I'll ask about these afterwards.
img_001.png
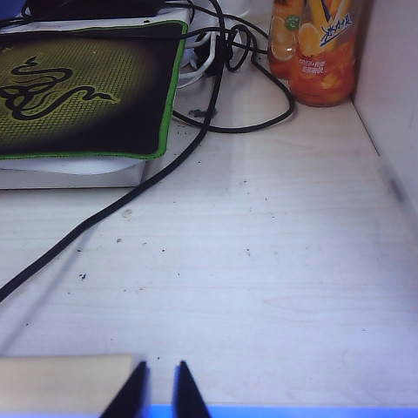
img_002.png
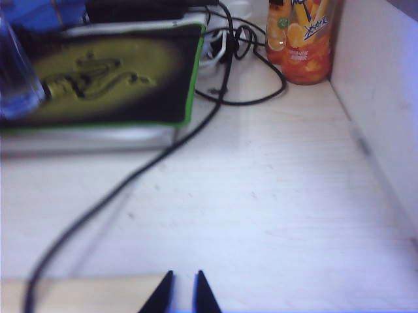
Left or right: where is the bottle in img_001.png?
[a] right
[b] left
a
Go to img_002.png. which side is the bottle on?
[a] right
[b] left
a
